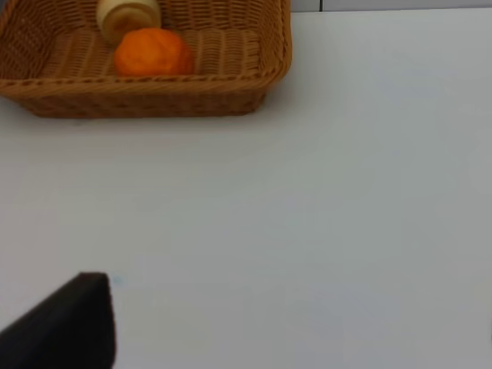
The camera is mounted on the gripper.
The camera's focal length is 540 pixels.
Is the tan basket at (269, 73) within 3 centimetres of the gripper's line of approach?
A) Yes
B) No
B)
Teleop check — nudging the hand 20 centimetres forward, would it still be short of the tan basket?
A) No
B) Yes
B)
